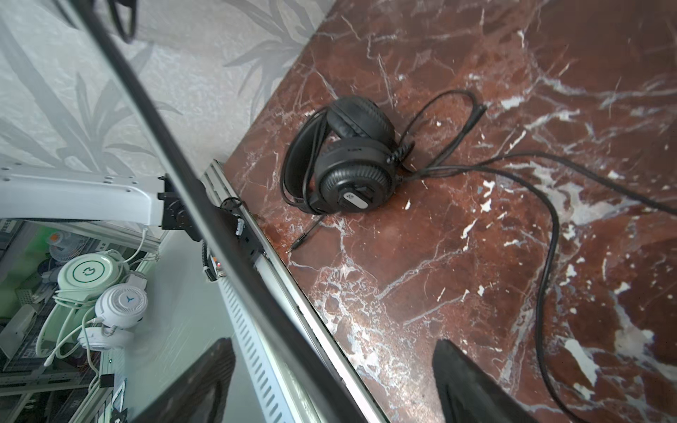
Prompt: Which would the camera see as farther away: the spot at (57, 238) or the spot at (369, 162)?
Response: spot at (57, 238)

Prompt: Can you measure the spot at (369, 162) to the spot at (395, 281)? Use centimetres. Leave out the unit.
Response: 13.2

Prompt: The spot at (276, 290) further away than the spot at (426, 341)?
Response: Yes

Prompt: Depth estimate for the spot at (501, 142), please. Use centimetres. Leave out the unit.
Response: 26.7

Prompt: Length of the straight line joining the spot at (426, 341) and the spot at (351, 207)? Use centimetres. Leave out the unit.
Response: 15.9

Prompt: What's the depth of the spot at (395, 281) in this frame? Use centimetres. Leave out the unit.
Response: 27.8

